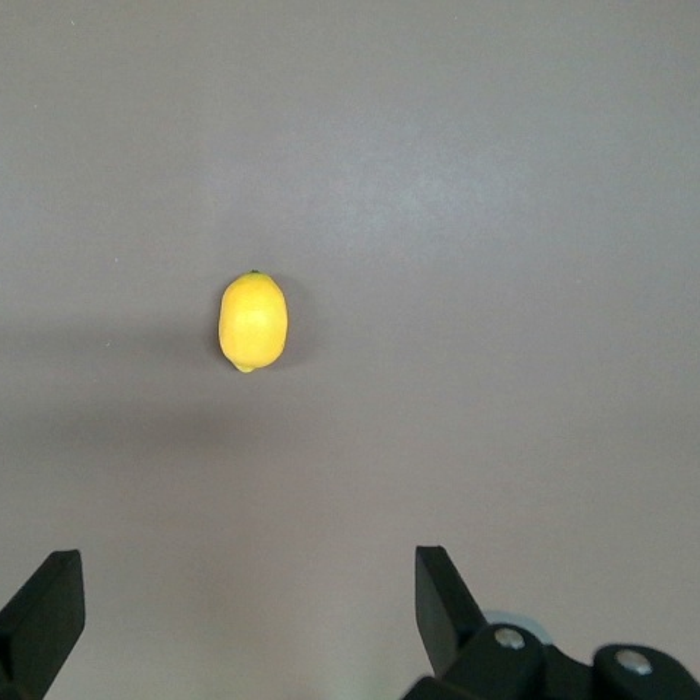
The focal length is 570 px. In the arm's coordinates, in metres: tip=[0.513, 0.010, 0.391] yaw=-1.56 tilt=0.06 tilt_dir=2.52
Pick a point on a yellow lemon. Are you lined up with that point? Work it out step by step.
Yellow lemon: at (253, 321)
Where the gripper would land: (284, 349)
Offset right in the picture ≈ -0.025 m
Offset up in the picture ≈ 0.034 m
Picture right, in the arm's axes = (cos(yaw), sin(yaw)) = (cos(-1.56), sin(-1.56)) = (0.011, -1.000)
Picture up, in the arm's axes = (-sin(yaw), cos(yaw)) = (1.000, 0.011)
Move = offset right × picture right + offset up × picture up = -0.025 × (0.011, -1.000) + 0.034 × (1.000, 0.011) = (0.034, 0.025) m
Goal = tip + move = (0.513, 0.010) + (0.034, 0.025) = (0.547, 0.035) m
Distance to move = √(0.034² + 0.025²) = 0.042 m
Lined up (within 0.02 m)? 0.042 ≥ 0.02, so no
